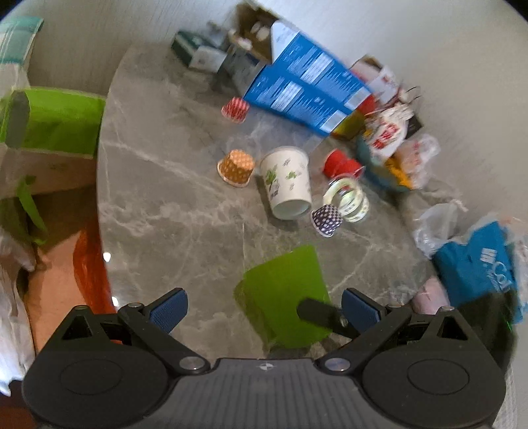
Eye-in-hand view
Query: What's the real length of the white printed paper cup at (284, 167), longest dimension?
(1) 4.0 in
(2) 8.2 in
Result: (1)
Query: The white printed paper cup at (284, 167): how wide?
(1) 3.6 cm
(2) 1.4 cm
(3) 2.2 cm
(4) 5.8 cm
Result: (4)
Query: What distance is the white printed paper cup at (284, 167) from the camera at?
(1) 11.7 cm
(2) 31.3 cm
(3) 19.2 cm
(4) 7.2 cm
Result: (2)
